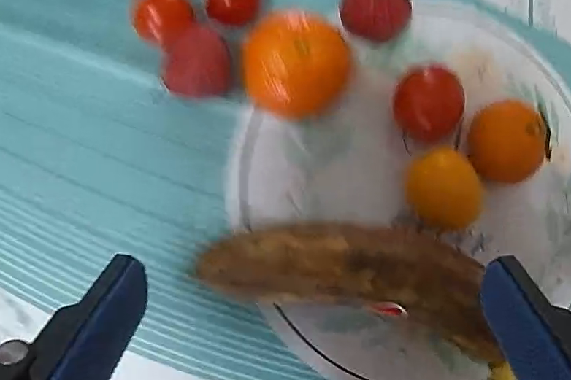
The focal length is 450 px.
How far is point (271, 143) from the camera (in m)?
0.198
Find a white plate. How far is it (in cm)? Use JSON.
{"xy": [349, 156], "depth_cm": 20.2}
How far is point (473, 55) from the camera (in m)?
0.228
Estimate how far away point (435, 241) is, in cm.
17.0
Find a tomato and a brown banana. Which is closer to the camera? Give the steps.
Tomato: pixel (427, 101), depth ≈ 18.8 cm
Brown banana: pixel (349, 265), depth ≈ 15.7 cm
Compare the depths: 15.7 < 18.8
Answer: brown banana
